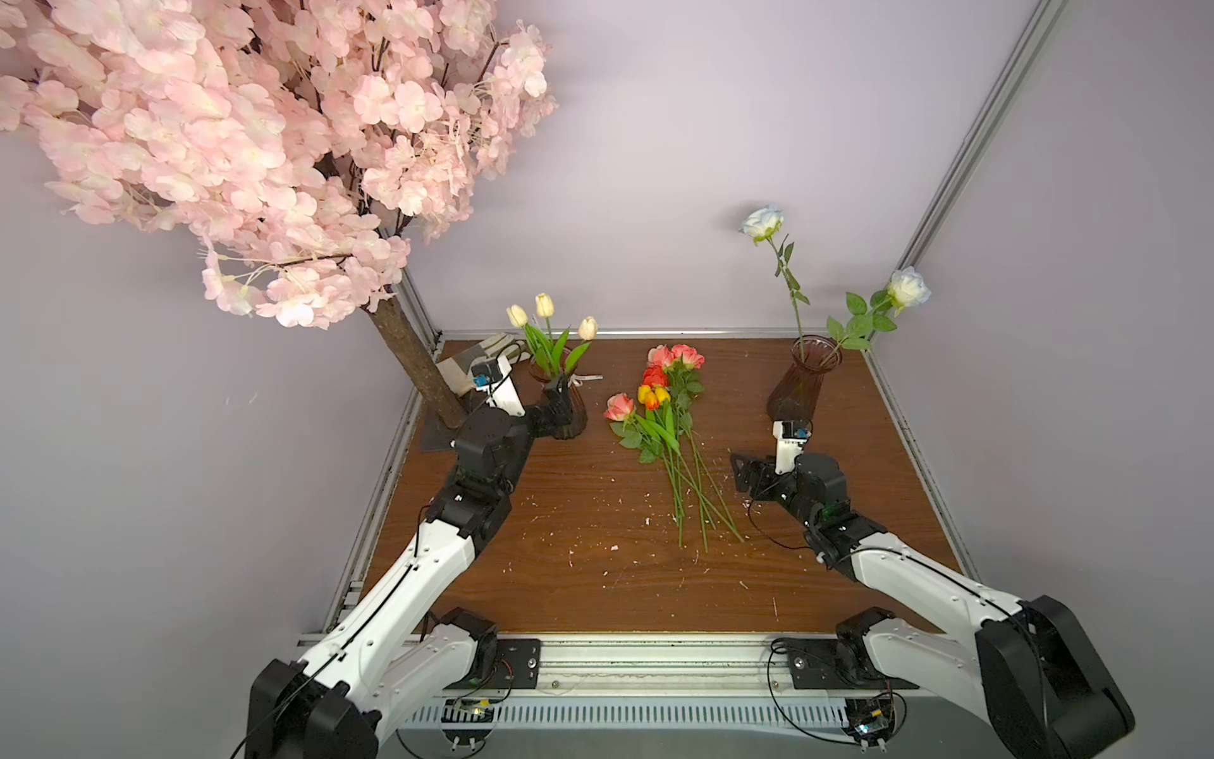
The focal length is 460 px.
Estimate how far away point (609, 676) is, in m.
0.742
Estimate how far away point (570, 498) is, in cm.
94.2
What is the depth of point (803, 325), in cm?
91.0
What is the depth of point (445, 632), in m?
0.633
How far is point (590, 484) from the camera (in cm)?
96.7
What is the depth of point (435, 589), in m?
0.502
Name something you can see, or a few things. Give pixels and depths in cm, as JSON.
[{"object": "red tulip", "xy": [656, 376], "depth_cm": 107.8}]
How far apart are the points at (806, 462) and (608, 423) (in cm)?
47.4
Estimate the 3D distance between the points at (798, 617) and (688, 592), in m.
0.193
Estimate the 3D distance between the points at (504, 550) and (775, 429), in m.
0.550
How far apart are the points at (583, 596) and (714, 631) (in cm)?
23.3
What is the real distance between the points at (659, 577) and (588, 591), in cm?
13.1
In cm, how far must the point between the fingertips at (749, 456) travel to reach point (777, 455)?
10.1
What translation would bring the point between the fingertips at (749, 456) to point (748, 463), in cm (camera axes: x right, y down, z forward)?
-2.8, -0.6, -9.7
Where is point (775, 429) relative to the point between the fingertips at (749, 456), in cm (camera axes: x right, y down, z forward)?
2.4, -6.1, -7.8
